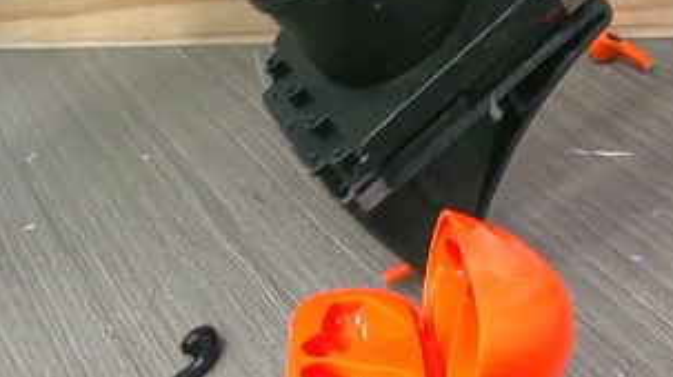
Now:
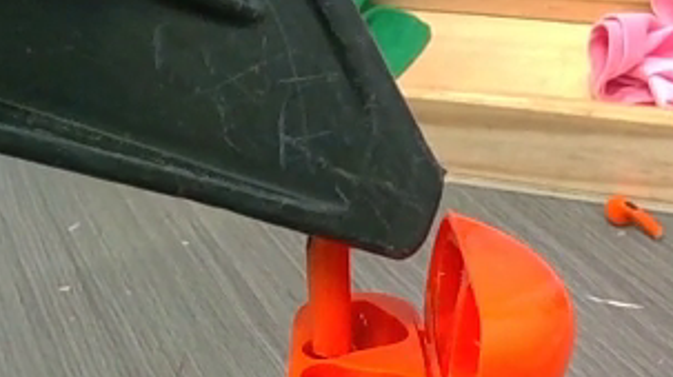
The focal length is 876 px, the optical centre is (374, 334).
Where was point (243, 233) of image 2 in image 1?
[203, 136]
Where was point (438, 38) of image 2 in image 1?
out of view
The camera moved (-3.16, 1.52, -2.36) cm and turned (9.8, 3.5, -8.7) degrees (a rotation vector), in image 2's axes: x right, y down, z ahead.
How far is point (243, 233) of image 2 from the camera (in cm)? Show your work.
In image 1: (203, 136)
Lens distortion: small
With the camera's turn undone = (203, 136) rotated by (-9.8, -3.5, 8.7) degrees = (172, 260)
Disparity in x = 172 − 243 = -71 px
Pixels from centre = 172 − 374 = -202 px
Depth = (focal length × move right − pixels from centre × move ahead) ÷ disparity = (876 × (-3.16) − (-202) × (-2.36)) ÷ (-71) = (-2768.16 − 476.72) ÷ (-71) = -3244.88 ÷ (-71) = 45.7 cm
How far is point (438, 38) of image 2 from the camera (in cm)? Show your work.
In image 1: out of view, so can't triangulate
Depth by eye ≈ 62.1 cm
